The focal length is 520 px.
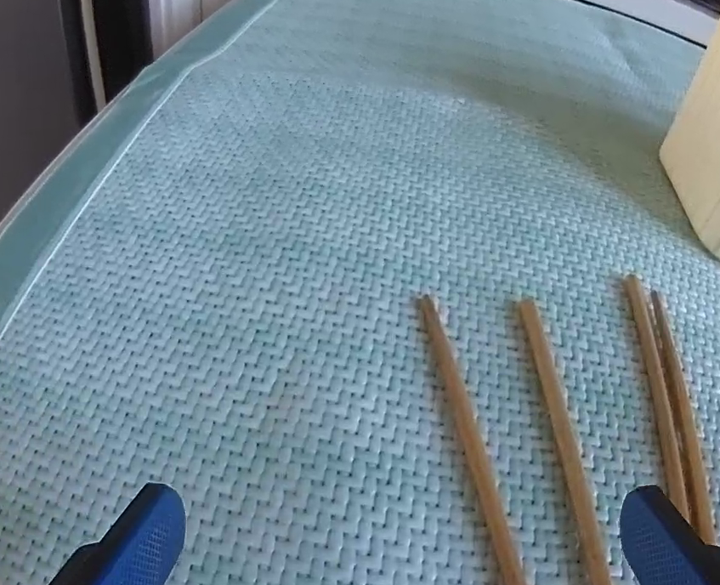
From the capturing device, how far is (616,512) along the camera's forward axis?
5.82 inches

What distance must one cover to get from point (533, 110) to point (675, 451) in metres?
0.255

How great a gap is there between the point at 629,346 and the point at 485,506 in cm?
10.1

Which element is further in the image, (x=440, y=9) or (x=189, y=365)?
(x=440, y=9)

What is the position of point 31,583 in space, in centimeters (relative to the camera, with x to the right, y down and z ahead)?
(-10.0, 8.2, 11.5)

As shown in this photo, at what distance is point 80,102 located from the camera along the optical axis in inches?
29.71

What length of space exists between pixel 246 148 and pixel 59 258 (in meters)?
0.115

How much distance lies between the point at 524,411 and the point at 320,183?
0.144 metres

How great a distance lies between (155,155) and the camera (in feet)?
0.853

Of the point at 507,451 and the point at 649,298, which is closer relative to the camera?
the point at 507,451

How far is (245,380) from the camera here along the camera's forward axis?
0.572ft

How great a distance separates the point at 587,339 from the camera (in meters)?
0.198

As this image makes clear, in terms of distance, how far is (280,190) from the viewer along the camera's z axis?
0.804 ft

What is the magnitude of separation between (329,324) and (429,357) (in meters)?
0.039

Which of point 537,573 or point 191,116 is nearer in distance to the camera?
point 537,573

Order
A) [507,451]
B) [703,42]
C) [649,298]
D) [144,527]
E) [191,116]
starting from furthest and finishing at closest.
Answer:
[703,42], [191,116], [649,298], [507,451], [144,527]

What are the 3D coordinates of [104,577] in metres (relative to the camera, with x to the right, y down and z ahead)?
(-0.045, 0.047, 0.072)

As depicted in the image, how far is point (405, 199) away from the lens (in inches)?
9.79

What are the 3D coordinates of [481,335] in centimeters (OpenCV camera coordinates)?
(4.6, 1.6, 19.6)

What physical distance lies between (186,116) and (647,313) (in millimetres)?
267

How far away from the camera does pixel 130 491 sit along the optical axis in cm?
14.2

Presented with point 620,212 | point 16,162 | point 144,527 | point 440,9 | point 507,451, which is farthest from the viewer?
point 16,162

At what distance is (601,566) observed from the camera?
130mm
